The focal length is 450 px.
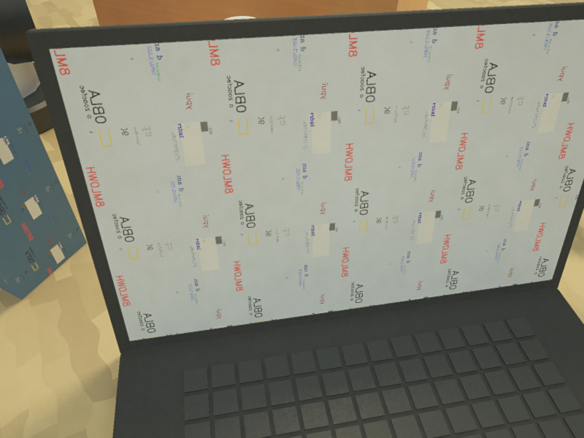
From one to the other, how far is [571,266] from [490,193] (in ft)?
0.517

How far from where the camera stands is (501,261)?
1.160 ft

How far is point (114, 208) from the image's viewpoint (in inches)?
10.81

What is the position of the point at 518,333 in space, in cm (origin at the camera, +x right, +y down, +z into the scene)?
(17.3, 8.7, 34.6)

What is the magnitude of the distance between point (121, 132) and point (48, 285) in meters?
0.200

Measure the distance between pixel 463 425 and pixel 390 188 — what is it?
0.531ft

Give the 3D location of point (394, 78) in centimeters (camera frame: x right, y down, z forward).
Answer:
(6.1, -8.3, 26.7)

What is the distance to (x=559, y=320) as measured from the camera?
35.5 cm

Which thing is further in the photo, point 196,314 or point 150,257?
point 196,314

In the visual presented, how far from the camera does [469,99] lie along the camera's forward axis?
28.2cm

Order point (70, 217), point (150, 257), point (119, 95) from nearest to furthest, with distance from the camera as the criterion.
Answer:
point (119, 95) < point (150, 257) < point (70, 217)

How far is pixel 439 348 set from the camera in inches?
13.19

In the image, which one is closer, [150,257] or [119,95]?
[119,95]

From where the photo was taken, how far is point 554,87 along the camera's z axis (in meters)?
0.289

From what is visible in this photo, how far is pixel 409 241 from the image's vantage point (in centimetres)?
32.7

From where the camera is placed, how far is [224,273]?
31.2 centimetres

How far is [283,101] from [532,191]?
0.640ft

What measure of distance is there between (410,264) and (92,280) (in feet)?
0.869

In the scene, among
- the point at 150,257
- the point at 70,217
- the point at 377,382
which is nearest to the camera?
the point at 150,257

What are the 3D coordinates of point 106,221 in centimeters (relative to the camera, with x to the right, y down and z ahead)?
(-11.4, 0.2, 27.8)

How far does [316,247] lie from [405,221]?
0.215 feet

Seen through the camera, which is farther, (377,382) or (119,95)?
(377,382)

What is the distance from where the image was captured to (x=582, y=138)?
1.022 feet
